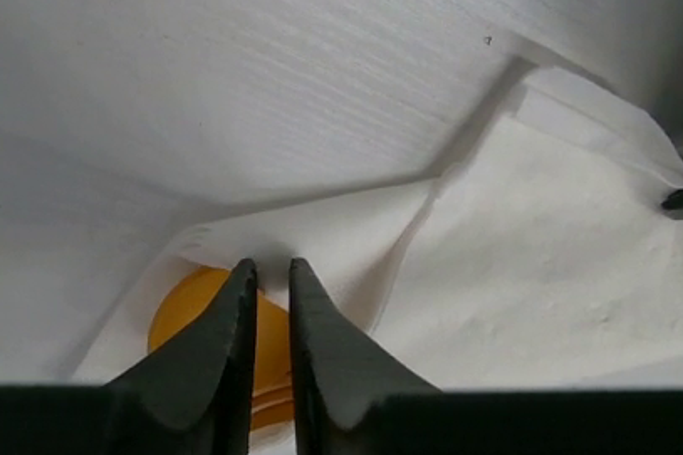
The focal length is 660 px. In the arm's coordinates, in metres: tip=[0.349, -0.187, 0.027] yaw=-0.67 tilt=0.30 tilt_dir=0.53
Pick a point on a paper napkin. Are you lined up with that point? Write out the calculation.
Paper napkin: pixel (541, 272)
Going straight down, the gripper lands at: (262, 227)
Error right in the picture ≈ 0.073 m
Error up in the picture ≈ -0.018 m
Picture right, in the arm's axes = (cos(yaw), sin(yaw)) = (cos(-0.67), sin(-0.67)) = (0.784, -0.621)
Picture up, in the arm's axes = (-sin(yaw), cos(yaw)) = (0.621, 0.784)
Move = error right * picture right + error up * picture up = 0.073 * (0.784, -0.621) + (-0.018) * (0.621, 0.784) = (0.046, -0.059) m
New position = tip + move = (0.349, -0.187) + (0.046, -0.059) = (0.395, -0.246) m
Distance to move = sqrt(0.046^2 + (-0.059)^2) = 0.075 m
Lined up (within 0.02 m)? 0.075 >= 0.02, so no
